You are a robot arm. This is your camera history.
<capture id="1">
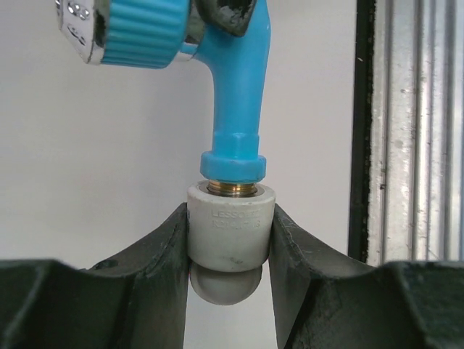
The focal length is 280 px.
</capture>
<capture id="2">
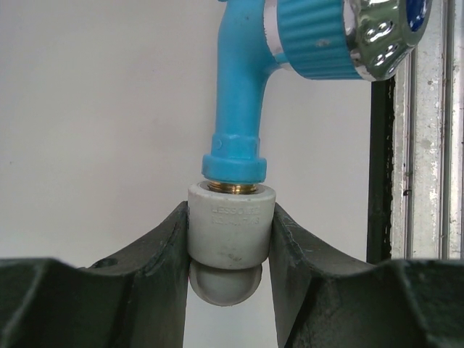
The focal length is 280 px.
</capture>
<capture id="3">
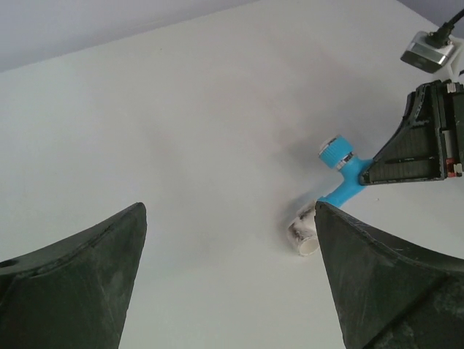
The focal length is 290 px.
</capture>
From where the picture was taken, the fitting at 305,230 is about 13.6 inches away.
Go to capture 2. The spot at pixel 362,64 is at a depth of 3.2 inches.
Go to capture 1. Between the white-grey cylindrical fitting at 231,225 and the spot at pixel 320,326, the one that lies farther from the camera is the white-grey cylindrical fitting at 231,225.
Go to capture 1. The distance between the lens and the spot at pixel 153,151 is 16.8 inches.
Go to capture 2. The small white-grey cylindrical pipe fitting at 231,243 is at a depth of 4.3 inches.
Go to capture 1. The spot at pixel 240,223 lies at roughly 4.2 inches from the camera.
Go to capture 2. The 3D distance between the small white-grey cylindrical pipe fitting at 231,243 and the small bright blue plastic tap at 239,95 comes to 2.3 inches.
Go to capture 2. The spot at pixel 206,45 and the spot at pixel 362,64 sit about 13.2 inches from each other.
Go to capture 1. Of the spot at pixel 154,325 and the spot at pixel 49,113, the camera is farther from the spot at pixel 49,113.
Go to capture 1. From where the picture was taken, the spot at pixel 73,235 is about 18.5 inches away.
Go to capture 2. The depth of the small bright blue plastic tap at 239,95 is 4.5 inches.
